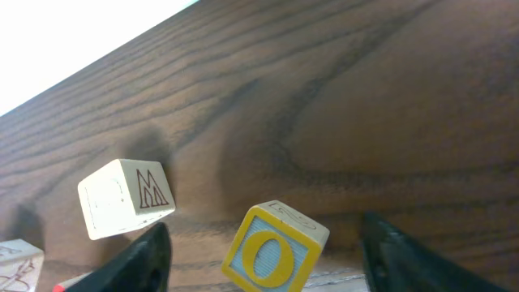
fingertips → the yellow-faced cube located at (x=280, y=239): 0.9 centimeters
